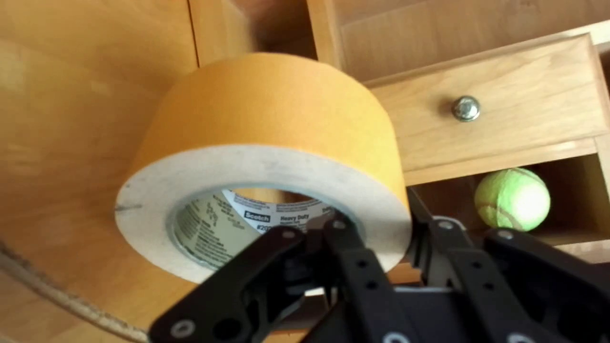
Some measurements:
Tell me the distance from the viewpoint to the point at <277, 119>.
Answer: Looks like 111 millimetres.
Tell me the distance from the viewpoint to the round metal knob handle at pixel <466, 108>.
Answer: Looks like 281 millimetres.
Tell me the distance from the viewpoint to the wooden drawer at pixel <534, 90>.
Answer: Looks like 279 millimetres.
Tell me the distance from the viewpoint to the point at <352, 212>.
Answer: Looks like 128 millimetres.
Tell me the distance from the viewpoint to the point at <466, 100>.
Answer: Looks like 281 millimetres.
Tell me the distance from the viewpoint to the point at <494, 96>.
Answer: Looks like 286 millimetres.
